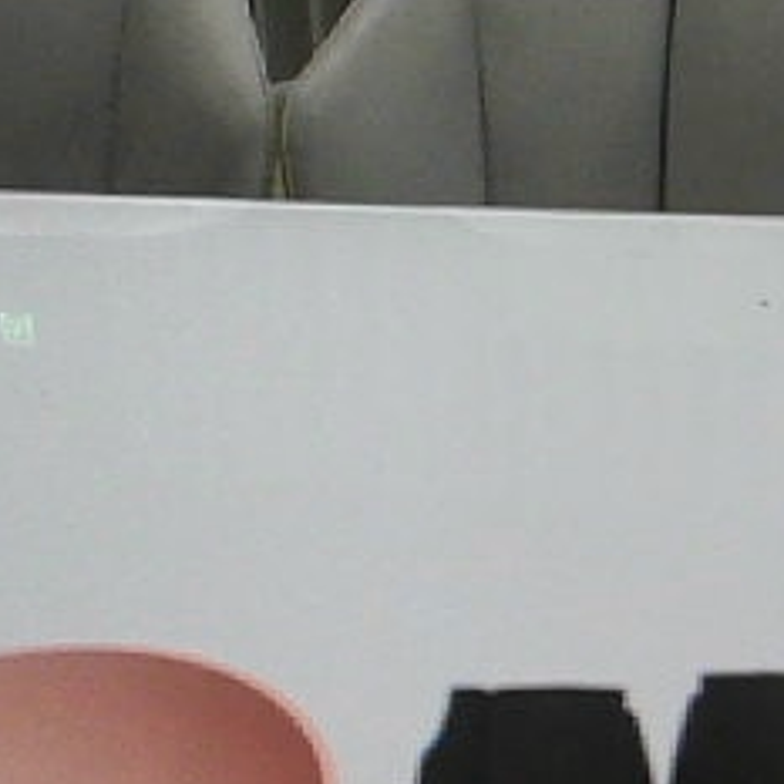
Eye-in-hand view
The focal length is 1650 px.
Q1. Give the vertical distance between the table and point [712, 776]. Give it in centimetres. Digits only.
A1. 20.7

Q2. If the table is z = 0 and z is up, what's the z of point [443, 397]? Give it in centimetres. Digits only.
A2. 0.0

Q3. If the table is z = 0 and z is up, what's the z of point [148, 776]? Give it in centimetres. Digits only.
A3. 3.7

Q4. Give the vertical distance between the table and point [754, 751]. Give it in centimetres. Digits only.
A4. 20.7

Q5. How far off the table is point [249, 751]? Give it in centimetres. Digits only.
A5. 4.7

